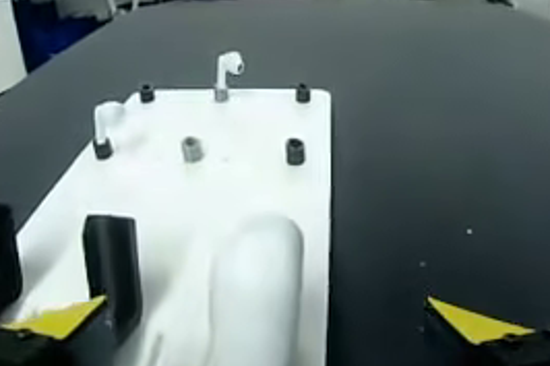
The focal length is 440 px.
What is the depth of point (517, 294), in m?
0.162
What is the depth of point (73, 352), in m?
0.081
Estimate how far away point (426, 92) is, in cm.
34.2
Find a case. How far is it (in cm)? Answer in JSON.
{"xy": [257, 309], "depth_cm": 10.1}
